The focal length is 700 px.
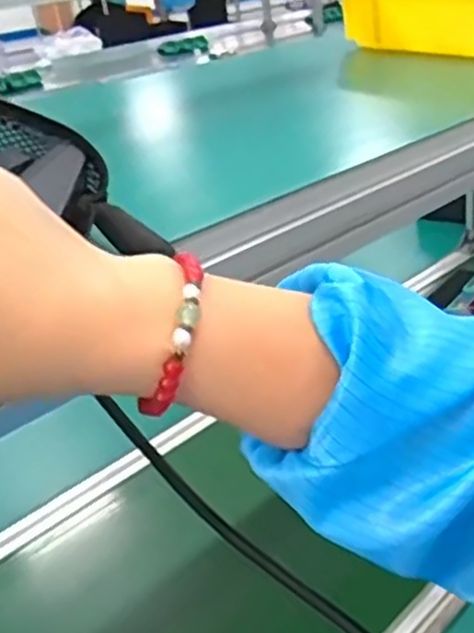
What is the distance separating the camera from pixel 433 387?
0.240m

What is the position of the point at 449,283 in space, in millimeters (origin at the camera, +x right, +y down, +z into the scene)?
(423, -66, 1357)

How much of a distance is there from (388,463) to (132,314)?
0.102 meters

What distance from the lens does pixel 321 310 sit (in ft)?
0.810

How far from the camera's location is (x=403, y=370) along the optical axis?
0.777 feet

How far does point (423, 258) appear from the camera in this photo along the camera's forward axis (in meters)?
1.391

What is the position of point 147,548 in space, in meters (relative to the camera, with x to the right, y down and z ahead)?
(-0.097, 0.261, 0.848)

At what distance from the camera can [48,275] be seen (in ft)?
0.717

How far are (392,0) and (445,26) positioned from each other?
71 mm

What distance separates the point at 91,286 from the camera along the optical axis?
0.225 metres

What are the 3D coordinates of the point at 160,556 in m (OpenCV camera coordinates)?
(-0.083, 0.270, 0.847)

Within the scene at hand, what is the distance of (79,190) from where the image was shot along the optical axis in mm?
387

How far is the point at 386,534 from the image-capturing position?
0.811 ft

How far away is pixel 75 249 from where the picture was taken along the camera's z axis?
0.240 meters

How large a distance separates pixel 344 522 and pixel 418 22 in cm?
67.6
